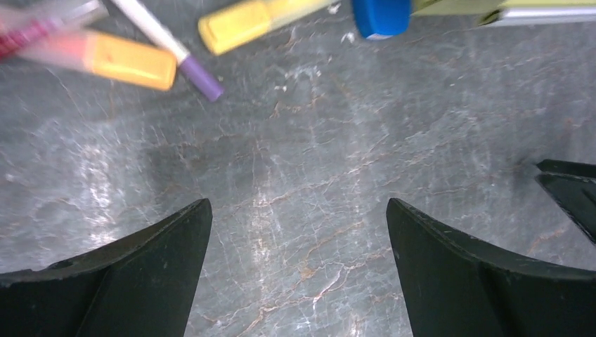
If this image were displayed normally, would the yellow stub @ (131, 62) show up on the right or left half?
a. right
b. left
b
Which way, right or left, should the yellow stub be pushed, as seen from the camera, to bring it to the middle of the picture?
a. right
b. left
a
